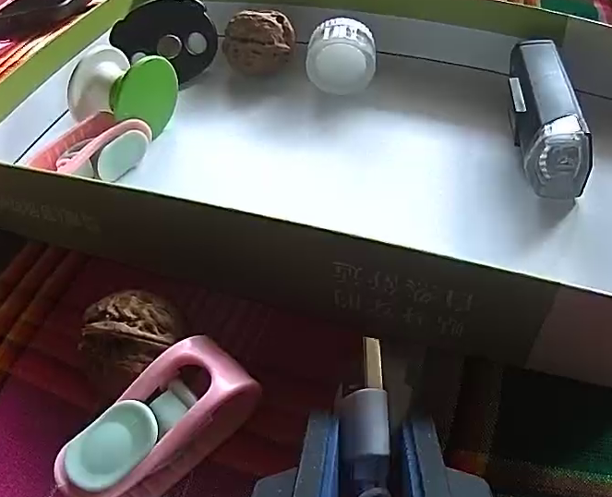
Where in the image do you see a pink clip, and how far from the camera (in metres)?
[146,434], 0.110 metres

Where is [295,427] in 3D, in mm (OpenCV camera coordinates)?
(-3, 43, 132)

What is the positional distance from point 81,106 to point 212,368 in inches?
5.26

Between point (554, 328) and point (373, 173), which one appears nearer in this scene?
point (554, 328)

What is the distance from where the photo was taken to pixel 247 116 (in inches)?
8.66

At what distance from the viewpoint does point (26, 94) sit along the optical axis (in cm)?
21.0

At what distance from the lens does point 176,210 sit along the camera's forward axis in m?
0.139

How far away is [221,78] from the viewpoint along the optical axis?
0.241m

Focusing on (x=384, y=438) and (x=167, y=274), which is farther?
(x=167, y=274)

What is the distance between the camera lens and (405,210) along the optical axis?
178 millimetres

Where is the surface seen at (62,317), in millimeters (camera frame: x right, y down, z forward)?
(-74, 20, 160)

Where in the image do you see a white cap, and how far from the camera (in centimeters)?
[340, 55], 21.0 centimeters

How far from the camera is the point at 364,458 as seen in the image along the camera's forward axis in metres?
0.106

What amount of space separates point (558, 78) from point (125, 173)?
0.158m

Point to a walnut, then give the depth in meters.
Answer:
(258, 39), 0.222 meters

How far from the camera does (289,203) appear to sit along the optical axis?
0.184 meters

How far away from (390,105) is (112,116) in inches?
4.25

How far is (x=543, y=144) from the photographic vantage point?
0.163 m

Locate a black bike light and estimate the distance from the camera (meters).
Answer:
[547,134], 0.161 meters

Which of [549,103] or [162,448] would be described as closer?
[162,448]

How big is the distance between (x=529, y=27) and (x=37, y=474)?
0.234 meters

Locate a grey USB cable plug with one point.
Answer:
(367,434)
